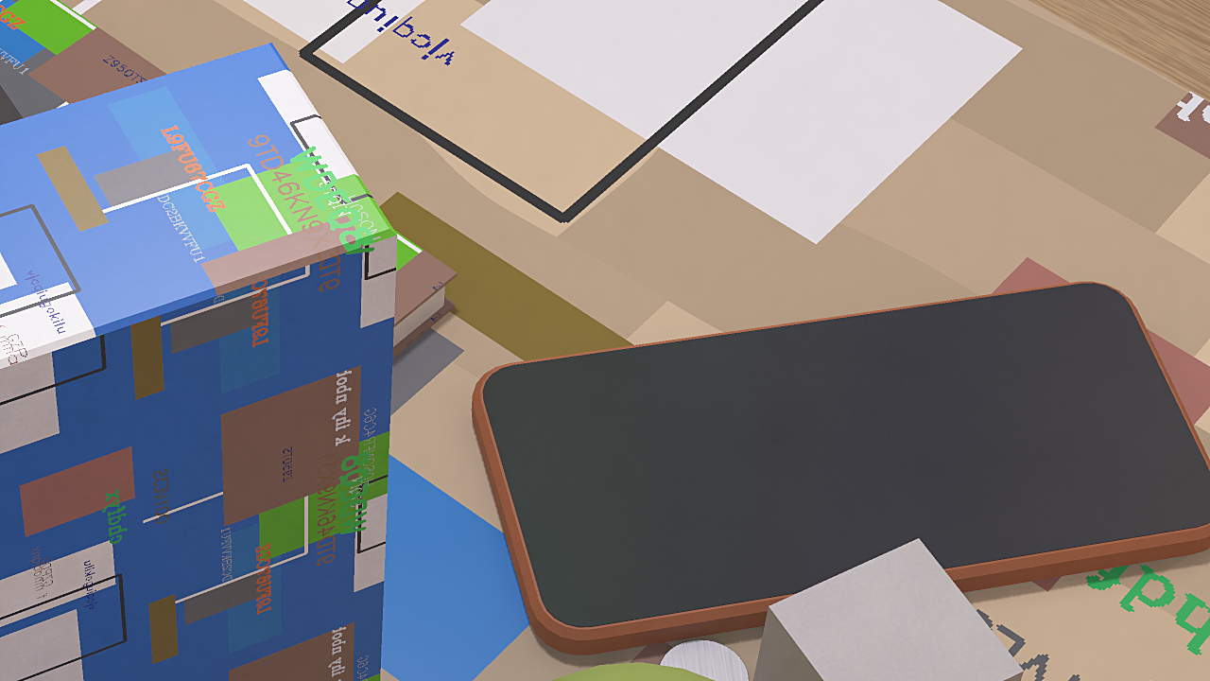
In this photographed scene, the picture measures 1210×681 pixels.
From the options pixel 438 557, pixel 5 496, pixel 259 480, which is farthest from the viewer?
pixel 438 557

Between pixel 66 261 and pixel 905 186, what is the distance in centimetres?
31.6

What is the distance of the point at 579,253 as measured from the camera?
644 mm

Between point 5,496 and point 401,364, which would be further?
point 401,364

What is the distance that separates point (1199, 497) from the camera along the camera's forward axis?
23.74 inches

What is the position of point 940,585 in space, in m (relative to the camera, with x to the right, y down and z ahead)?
(0.063, 0.046, 0.551)

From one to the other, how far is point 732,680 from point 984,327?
10.5cm

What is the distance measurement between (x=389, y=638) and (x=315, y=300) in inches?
7.62

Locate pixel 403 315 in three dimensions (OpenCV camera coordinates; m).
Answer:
(-0.042, -0.005, 0.614)

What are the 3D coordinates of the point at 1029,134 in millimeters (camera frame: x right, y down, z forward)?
(98, -47, 680)

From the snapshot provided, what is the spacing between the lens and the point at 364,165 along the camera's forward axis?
65.6cm

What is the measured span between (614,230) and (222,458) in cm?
25.3

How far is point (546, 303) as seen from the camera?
2.081 feet

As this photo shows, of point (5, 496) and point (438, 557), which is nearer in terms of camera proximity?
point (5, 496)

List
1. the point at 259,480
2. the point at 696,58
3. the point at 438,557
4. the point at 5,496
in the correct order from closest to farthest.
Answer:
the point at 5,496
the point at 259,480
the point at 438,557
the point at 696,58

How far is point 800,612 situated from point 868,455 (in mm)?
67

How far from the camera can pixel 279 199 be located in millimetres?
392

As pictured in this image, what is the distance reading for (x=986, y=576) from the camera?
588 millimetres

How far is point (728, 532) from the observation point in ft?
1.927

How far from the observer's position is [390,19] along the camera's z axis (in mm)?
688

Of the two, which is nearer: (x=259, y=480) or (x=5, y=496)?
(x=5, y=496)

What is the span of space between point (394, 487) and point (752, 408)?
0.248ft

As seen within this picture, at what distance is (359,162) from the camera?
0.657 meters
